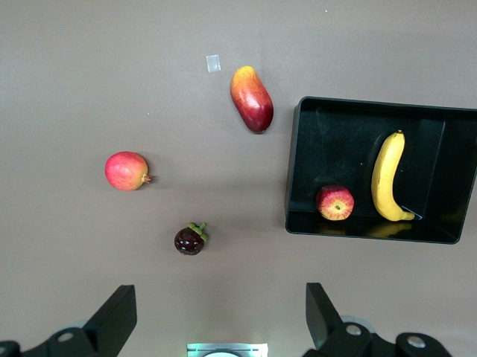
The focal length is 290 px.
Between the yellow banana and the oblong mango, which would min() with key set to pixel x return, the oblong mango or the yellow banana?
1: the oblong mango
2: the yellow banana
1
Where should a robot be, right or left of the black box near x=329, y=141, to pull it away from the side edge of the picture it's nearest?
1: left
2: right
1
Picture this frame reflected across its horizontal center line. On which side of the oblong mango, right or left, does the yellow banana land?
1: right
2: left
1
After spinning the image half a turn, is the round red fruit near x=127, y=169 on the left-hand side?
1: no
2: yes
1
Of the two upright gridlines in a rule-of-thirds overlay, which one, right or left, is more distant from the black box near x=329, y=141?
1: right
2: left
2
